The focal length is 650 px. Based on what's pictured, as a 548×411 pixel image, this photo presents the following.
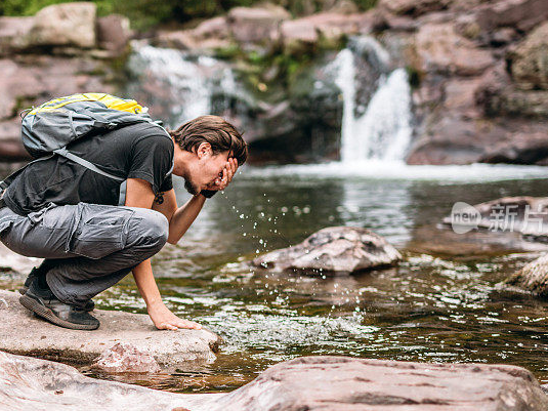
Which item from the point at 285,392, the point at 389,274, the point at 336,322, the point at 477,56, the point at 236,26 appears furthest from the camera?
the point at 236,26

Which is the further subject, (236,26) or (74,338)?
(236,26)

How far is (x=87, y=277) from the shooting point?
10.9ft

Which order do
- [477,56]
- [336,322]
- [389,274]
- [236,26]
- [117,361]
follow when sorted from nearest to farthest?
[117,361], [336,322], [389,274], [477,56], [236,26]

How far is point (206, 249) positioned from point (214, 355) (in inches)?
124

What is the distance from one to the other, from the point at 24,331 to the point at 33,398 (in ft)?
3.60

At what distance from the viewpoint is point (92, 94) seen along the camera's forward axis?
3.39 meters

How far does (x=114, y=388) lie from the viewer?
2.44 m

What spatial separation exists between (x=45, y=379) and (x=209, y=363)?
83cm

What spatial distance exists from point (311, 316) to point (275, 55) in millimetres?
14508

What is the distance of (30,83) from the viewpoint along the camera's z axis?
16696mm

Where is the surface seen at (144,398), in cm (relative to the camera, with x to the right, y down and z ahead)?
(-48, 72, 239)

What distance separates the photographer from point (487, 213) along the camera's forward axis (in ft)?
24.6

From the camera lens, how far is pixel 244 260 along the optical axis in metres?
5.69

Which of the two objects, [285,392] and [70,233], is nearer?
[285,392]

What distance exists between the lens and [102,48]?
58.8ft

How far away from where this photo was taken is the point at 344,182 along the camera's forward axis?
11881mm

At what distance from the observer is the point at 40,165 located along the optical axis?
3147 millimetres

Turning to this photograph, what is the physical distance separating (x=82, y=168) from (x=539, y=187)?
8.34 metres

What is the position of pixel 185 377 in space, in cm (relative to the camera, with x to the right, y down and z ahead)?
(-39, 77, 288)

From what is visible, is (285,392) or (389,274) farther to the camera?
(389,274)

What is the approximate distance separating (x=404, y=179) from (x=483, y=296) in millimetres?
7779

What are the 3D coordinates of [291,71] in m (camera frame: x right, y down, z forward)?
(0.45, -3.51, 17.01)
